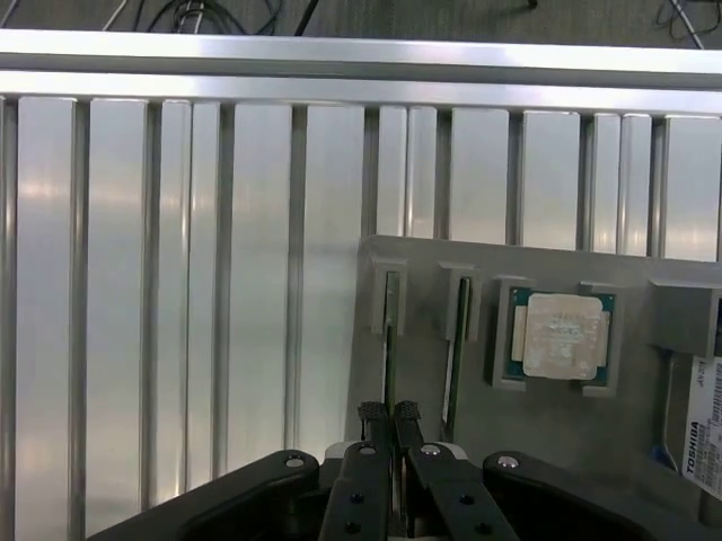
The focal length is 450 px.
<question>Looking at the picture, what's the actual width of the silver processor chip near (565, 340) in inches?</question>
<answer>1.7</answer>
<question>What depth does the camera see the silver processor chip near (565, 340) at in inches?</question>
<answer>8.8</answer>
